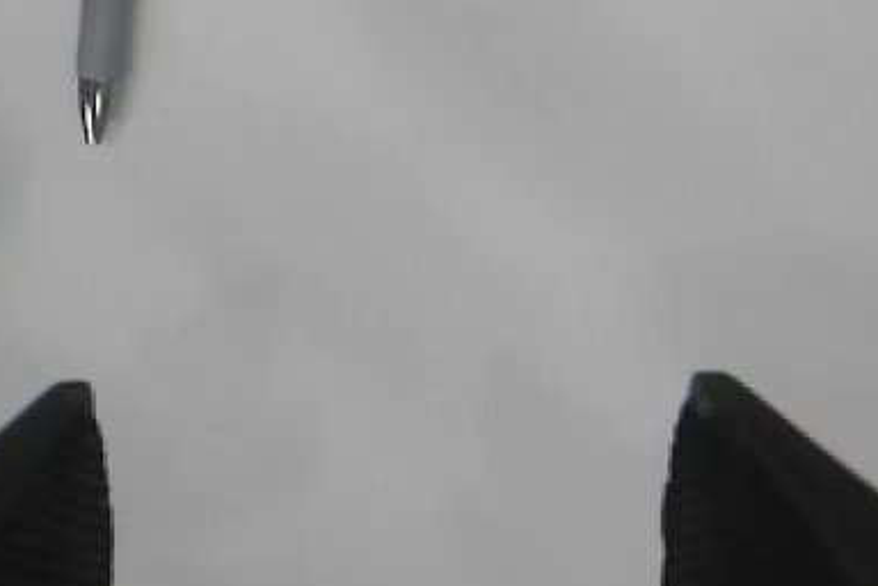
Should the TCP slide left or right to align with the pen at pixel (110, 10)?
Left.
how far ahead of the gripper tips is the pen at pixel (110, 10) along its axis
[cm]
15.9 centimeters.
